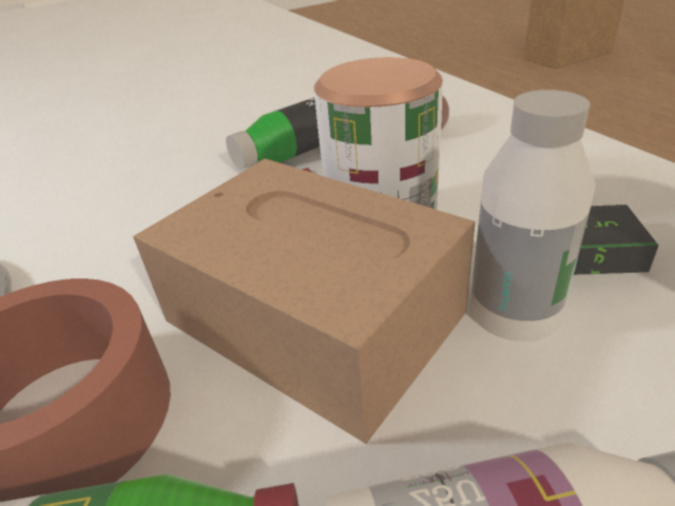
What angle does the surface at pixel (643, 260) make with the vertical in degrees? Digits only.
0
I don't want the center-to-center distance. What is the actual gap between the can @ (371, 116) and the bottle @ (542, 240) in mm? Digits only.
47
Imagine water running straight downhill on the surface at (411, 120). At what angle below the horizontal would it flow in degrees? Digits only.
90
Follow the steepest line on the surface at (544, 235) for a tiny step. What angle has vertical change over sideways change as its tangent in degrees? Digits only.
90
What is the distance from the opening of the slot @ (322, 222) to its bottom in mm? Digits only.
4
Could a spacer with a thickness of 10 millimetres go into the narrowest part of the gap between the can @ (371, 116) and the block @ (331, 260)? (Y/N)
N
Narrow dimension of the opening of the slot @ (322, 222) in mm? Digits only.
31
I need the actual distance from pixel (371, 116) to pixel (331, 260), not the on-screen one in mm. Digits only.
86
